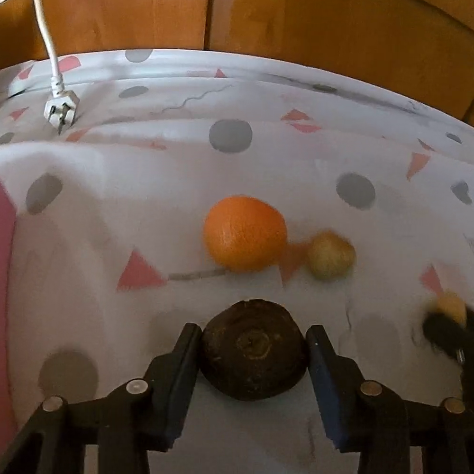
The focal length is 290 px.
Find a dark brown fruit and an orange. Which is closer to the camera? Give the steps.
Dark brown fruit: pixel (253, 353), depth ≈ 9.8 cm
Orange: pixel (243, 231), depth ≈ 13.0 cm
Compare the depths: 9.8 < 13.0
Answer: dark brown fruit
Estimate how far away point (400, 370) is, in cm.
13.1
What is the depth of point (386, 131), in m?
0.26
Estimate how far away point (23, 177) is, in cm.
15.1
